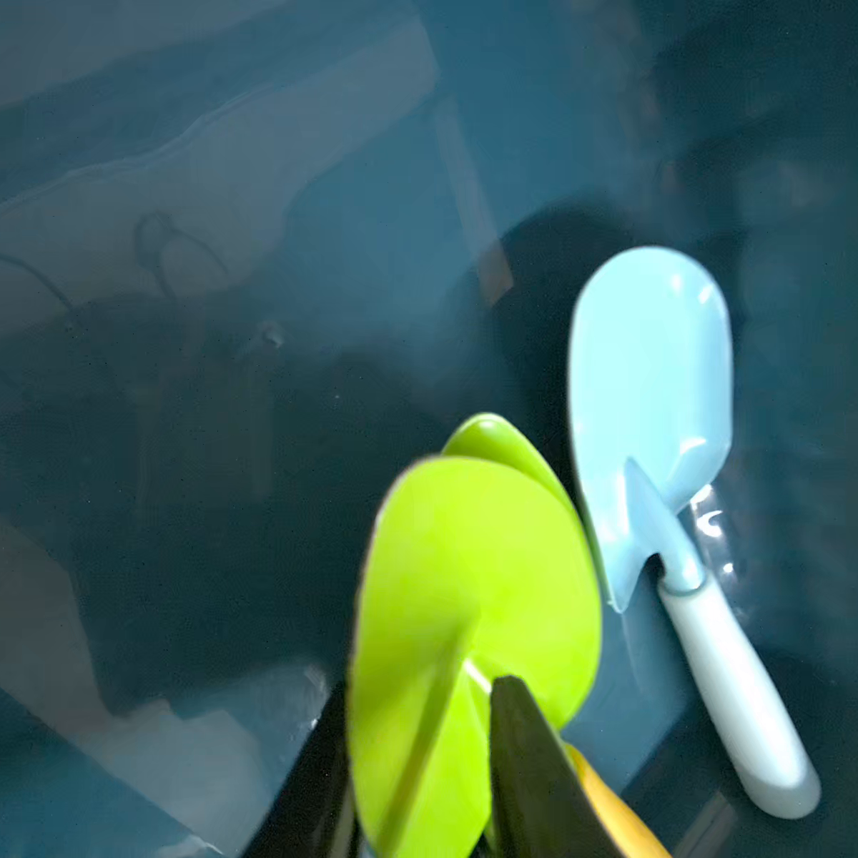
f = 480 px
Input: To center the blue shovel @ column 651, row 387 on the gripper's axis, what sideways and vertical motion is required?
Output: right by 5.8 cm; up by 4.1 cm
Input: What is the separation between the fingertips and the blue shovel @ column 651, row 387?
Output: 8.9 cm
